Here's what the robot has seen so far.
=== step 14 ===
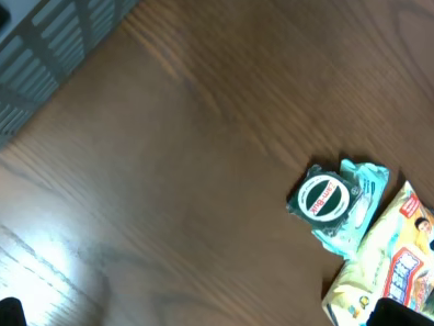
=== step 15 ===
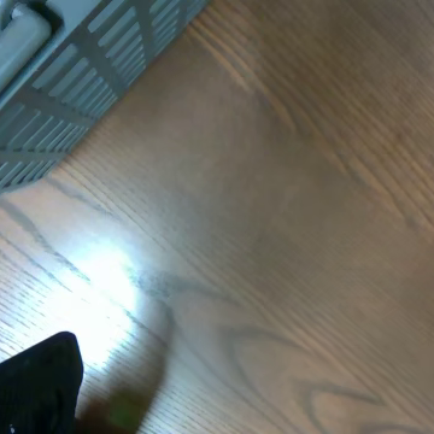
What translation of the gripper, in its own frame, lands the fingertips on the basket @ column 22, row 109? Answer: 4.4 inches to the left; 1.5 inches up; 4.4 inches forward
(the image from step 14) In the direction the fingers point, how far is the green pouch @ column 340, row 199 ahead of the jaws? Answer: roughly 11.3 inches
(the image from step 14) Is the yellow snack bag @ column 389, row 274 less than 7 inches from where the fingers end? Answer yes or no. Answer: no
